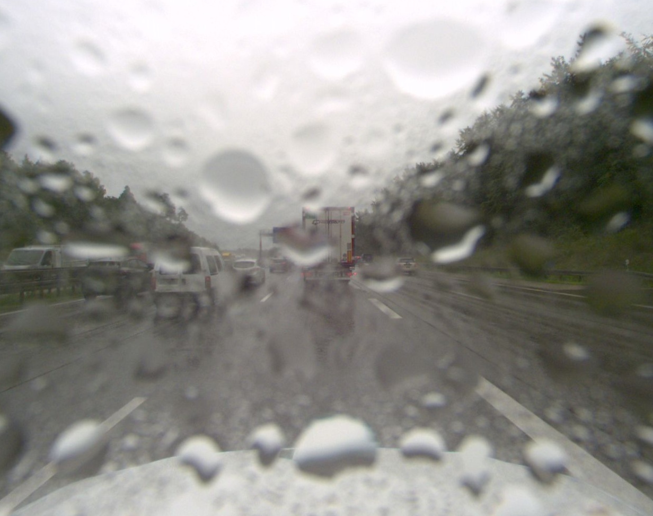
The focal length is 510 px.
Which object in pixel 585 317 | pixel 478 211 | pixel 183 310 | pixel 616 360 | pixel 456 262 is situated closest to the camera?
pixel 616 360

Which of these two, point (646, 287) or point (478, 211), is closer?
point (646, 287)

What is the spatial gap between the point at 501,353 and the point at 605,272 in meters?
22.2

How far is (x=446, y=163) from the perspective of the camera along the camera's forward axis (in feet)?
243

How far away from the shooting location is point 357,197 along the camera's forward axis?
83.4 feet

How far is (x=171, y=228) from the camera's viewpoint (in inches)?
574

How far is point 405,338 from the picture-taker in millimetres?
9463

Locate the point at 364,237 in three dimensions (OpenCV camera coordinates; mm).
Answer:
(1871, -1013, 25511)

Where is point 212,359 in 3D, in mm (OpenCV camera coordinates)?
(-3234, 2840, 14470)

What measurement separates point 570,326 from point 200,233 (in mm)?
9788

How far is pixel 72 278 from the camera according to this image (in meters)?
17.9

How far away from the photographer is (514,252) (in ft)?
144

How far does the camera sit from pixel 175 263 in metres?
14.6

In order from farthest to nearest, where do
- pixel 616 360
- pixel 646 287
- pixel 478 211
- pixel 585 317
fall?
pixel 478 211 → pixel 646 287 → pixel 585 317 → pixel 616 360

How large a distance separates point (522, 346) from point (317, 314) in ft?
57.7

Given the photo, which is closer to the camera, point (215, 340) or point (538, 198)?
point (215, 340)

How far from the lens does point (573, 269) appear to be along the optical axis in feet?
105

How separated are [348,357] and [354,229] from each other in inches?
246

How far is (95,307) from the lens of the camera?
18024 millimetres

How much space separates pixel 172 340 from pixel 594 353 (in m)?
10.8

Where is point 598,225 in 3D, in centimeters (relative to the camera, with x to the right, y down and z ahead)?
(2005, -242, 3857)

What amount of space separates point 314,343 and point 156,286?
12050mm
